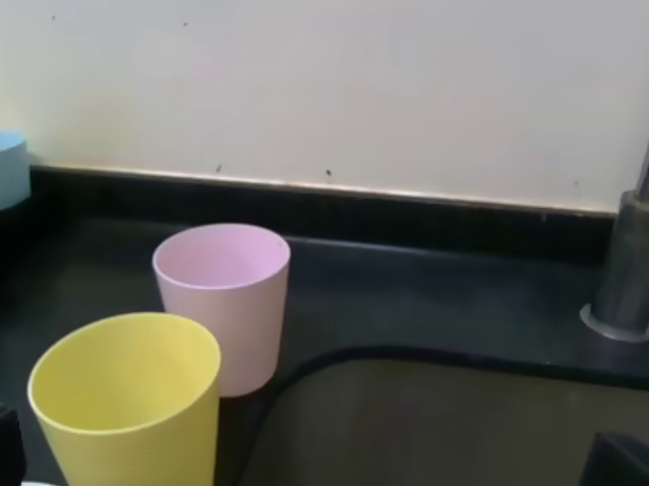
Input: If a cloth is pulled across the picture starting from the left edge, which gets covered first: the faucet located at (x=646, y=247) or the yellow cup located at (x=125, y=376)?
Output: The yellow cup.
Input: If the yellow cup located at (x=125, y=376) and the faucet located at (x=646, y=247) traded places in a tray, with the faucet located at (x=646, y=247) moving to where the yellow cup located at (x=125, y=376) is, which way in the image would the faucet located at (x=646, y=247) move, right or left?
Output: Left.
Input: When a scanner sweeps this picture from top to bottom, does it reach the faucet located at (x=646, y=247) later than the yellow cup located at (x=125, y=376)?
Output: No.
